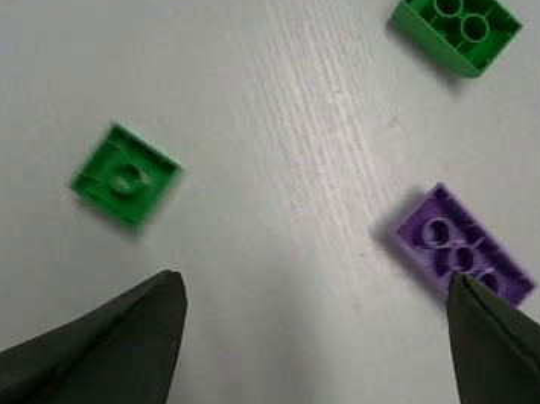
If the robot grabbed at the view's centre and missed the small green lego seen at x=123, y=178, on which side of the small green lego seen at x=123, y=178 did that attempt land, right or left?
A. left B. right
Answer: B
Suppose a straight sweep across the picture passes the purple brick seen at x=438, y=236 and then the small green lego seen at x=123, y=178. Does it end on the left or right side?
A. left B. right
Answer: A
To centre the purple brick seen at x=438, y=236 in the frame, would a left or right pan of the camera help?
A. right B. left
Answer: A
